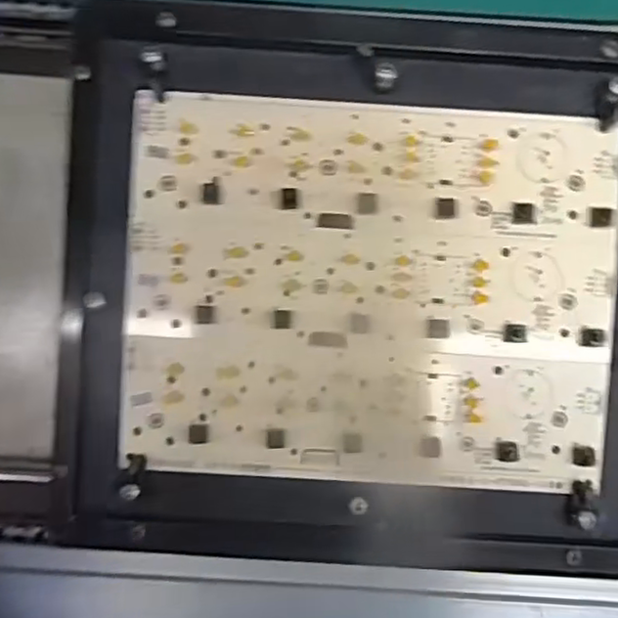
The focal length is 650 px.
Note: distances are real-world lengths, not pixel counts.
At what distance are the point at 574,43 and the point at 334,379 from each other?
18.0 centimetres

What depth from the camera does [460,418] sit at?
11.35 inches

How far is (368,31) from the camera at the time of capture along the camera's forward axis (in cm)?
29.5

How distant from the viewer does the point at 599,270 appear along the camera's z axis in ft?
0.949

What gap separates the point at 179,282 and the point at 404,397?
0.370ft

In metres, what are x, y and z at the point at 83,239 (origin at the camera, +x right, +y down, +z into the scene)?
(-0.099, -0.030, 0.289)

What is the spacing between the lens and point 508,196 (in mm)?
291

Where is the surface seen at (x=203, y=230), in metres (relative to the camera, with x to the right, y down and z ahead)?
(-0.047, -0.035, 0.292)

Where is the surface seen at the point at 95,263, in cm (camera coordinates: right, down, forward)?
(-9.5, -2.0, 29.2)

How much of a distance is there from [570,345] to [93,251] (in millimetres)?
216

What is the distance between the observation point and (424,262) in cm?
29.1

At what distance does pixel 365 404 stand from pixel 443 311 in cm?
5.4

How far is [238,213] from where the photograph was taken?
11.50 inches

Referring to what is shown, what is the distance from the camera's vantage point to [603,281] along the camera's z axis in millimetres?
288

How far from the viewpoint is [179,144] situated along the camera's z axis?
11.56 inches

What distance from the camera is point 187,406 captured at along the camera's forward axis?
0.952 feet

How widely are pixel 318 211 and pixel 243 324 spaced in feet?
0.197

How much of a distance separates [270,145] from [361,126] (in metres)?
0.041
